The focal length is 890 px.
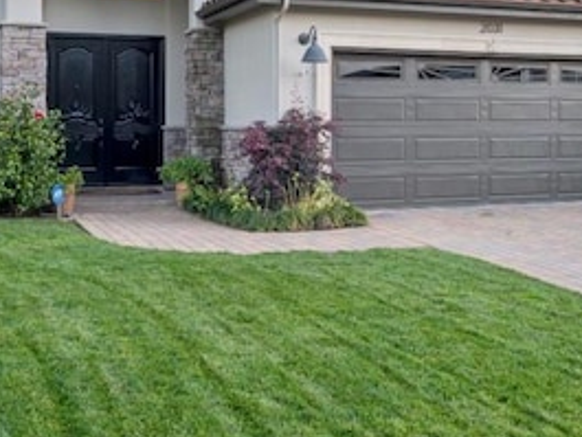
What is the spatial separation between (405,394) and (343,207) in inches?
274

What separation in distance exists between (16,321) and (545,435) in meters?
3.55

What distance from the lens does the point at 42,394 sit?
4732 mm

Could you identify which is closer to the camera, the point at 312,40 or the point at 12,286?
the point at 12,286

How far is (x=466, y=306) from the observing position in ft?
22.1

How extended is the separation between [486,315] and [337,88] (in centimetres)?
688

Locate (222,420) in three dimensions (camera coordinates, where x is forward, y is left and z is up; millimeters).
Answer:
(4408, 329, -969)

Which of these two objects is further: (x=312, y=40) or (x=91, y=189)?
(x=91, y=189)

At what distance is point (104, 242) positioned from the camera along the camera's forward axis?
971 centimetres

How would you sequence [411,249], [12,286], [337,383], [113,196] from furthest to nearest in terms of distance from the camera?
1. [113,196]
2. [411,249]
3. [12,286]
4. [337,383]

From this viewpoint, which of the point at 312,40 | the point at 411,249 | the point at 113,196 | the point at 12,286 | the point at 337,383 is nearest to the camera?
the point at 337,383

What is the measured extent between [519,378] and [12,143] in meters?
8.85

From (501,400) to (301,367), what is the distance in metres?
1.15

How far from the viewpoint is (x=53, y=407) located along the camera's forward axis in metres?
4.55

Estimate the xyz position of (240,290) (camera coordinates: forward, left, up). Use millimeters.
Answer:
(7172, 403, -569)

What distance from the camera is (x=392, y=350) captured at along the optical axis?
560 cm

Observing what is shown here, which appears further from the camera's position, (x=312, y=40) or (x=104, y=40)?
(x=104, y=40)

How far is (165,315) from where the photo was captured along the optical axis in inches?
250

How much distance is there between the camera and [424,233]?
426 inches

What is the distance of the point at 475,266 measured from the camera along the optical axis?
8417 mm

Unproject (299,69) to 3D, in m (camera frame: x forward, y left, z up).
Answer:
(12.29, -0.12, 2.10)

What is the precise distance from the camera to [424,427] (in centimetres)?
437

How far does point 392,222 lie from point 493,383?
6946mm
